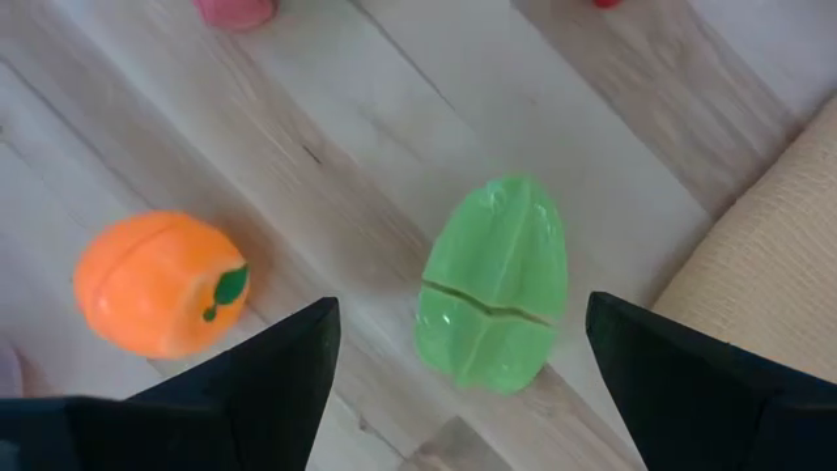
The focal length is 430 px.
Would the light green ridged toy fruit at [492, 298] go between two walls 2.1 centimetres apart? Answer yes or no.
No
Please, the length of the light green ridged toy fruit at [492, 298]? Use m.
Approximately 0.073 metres
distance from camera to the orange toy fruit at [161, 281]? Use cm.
Approximately 14.0 centimetres
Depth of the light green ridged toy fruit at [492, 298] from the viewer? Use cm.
Approximately 13.8 centimetres
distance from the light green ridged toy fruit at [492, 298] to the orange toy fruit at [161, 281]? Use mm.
Approximately 109 millimetres
